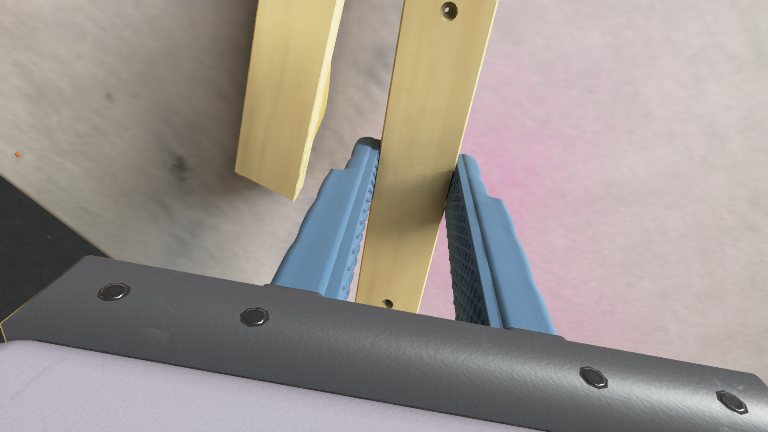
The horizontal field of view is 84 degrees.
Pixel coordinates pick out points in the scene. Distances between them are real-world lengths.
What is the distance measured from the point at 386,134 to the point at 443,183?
0.110ft

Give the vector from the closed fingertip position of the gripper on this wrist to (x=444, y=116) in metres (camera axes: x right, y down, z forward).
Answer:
(0.011, -0.018, -0.031)

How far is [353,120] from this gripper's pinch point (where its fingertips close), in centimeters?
8.9

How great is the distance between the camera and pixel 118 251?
34.1 centimetres

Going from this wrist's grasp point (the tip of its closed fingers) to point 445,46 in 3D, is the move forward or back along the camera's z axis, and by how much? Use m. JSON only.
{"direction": "back", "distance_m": 0.043}

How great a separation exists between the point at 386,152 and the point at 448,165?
0.028 meters

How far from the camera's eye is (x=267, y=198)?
0.310 meters

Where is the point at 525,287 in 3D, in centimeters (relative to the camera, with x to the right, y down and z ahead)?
(3.7, 1.9, 11.2)

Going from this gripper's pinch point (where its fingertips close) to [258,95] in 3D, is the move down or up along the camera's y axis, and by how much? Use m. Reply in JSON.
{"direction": "up", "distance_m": 0.041}

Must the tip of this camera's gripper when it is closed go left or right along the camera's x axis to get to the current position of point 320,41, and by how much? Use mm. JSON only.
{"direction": "left", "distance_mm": 45}

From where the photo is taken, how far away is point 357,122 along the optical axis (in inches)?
11.01

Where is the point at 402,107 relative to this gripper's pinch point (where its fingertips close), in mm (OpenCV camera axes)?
(-6, -22, -31)

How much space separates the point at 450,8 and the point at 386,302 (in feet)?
0.471

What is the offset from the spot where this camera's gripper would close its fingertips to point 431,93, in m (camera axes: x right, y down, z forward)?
(0.005, -0.027, -0.035)

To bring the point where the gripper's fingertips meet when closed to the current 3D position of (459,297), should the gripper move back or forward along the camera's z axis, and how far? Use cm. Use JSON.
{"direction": "back", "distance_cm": 7.6}

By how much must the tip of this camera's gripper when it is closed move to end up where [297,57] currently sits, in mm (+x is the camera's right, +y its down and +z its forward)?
(-58, -57, 9)

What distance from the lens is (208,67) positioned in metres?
0.269

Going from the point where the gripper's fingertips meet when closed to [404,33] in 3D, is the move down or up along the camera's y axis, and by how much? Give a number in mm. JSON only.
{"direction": "up", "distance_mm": 47}

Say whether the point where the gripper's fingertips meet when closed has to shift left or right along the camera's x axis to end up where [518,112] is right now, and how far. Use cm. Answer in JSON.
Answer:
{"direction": "right", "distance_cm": 7.1}

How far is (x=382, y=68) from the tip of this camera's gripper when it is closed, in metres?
0.089
